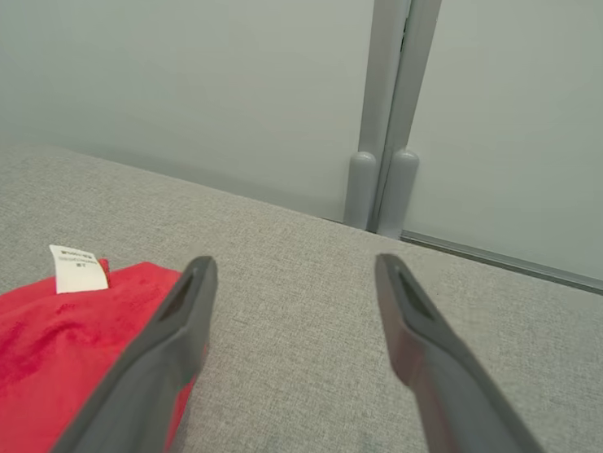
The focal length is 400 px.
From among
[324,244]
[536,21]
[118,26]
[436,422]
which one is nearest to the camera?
[436,422]

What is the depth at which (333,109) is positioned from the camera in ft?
1.787

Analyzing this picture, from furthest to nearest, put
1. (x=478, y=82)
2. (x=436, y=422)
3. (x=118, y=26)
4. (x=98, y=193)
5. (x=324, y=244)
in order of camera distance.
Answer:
1. (x=118, y=26)
2. (x=478, y=82)
3. (x=98, y=193)
4. (x=324, y=244)
5. (x=436, y=422)

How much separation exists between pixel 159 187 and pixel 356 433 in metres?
0.260

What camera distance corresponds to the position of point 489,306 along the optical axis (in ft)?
0.880

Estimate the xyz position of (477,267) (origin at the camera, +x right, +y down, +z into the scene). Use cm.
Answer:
(12.8, 3.0, 29.7)

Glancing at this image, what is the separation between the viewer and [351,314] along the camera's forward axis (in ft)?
0.838

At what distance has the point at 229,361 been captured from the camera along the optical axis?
0.227 metres

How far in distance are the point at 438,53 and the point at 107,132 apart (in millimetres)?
583

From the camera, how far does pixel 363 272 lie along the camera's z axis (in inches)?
11.23

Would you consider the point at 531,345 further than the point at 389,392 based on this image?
Yes

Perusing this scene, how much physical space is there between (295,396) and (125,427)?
0.169 meters

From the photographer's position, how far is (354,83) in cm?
50.9

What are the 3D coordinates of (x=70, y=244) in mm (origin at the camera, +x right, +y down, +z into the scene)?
(-172, 14, 288)

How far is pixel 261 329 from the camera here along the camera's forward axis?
244 mm

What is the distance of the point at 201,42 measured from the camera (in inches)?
21.22

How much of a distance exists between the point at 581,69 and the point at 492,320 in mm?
329

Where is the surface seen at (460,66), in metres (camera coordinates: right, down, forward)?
(0.182, -0.182, 0.468)

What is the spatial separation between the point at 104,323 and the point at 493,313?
234 millimetres

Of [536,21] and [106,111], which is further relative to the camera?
[106,111]

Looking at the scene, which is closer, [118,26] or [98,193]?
[98,193]

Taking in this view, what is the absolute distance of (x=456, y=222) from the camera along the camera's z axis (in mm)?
626

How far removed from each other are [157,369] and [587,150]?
22.19 inches
